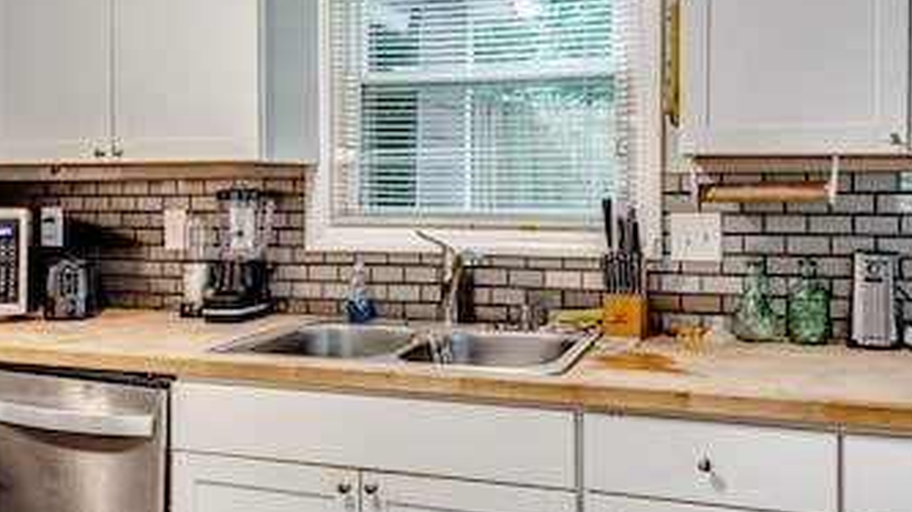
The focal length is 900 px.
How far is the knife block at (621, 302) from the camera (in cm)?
224.0
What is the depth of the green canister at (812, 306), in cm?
217.8
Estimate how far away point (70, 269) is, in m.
2.617
